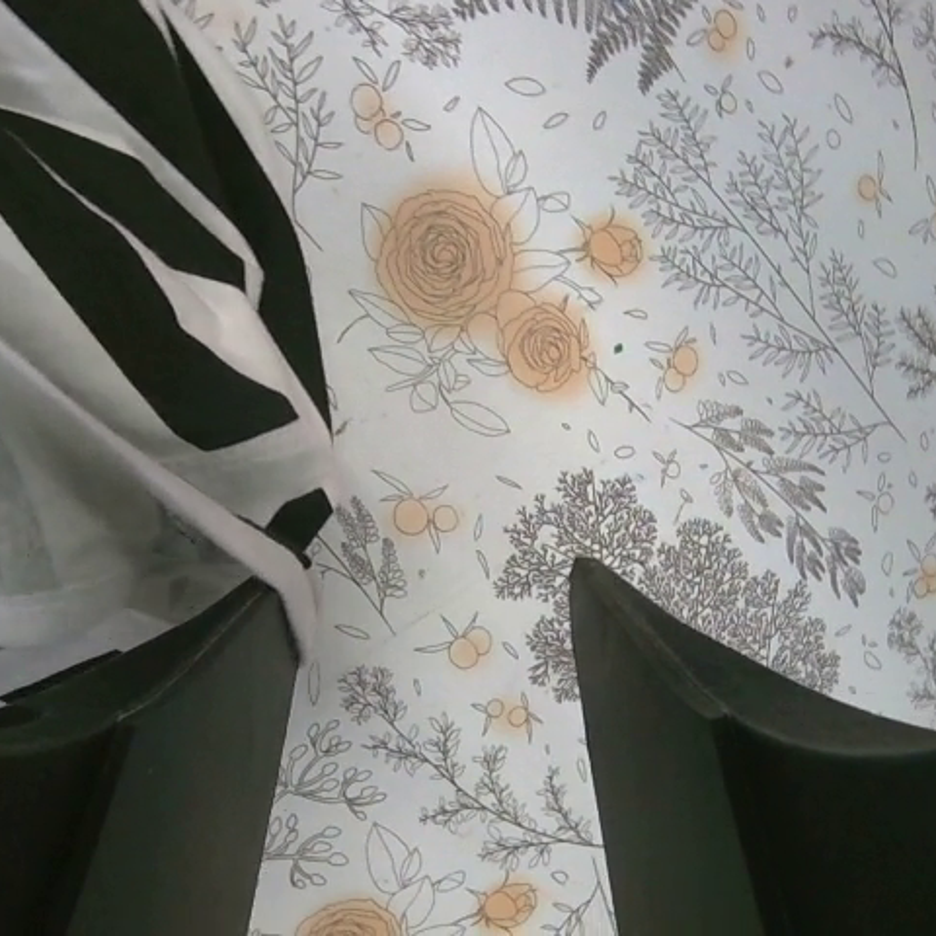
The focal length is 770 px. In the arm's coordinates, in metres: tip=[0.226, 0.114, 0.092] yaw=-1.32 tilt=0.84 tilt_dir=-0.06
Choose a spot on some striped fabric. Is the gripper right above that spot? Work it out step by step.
Striped fabric: at (73, 381)
Where the gripper would land: (352, 519)
Offset right in the image ≈ -0.063 m
Offset up in the image ≈ 0.037 m
Image right, in the arm's axes = (cos(yaw), sin(yaw)) = (cos(-1.32), sin(-1.32)) = (0.248, -0.969)
Image up, in the arm's axes = (-sin(yaw), cos(yaw)) = (0.969, 0.248)
Move = offset right · image right + offset up · image up = -0.063 · (0.248, -0.969) + 0.037 · (0.969, 0.248) = (0.020, 0.070) m
Target = tip + move = (0.226, 0.114) + (0.020, 0.070) = (0.246, 0.184) m
Length of the move = √(0.020² + 0.070²) = 0.073 m
Lined up (within 0.02 m)? 0.073 ≥ 0.02, so no
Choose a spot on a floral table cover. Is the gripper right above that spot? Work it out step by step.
Floral table cover: at (669, 291)
Where the gripper would land: (352, 519)
Offset right in the image ≈ 0.106 m
Offset up in the image ≈ 0.071 m
Image right, in the arm's axes = (cos(yaw), sin(yaw)) = (cos(-1.32), sin(-1.32)) = (0.248, -0.969)
Image up, in the arm's axes = (-sin(yaw), cos(yaw)) = (0.969, 0.248)
Move = offset right · image right + offset up · image up = 0.106 · (0.248, -0.969) + 0.071 · (0.969, 0.248) = (0.095, -0.085) m
Target = tip + move = (0.226, 0.114) + (0.095, -0.085) = (0.321, 0.029) m
Length of the move = √(0.095² + (-0.085)²) = 0.127 m
Lined up (within 0.02 m)? 0.127 ≥ 0.02, so no
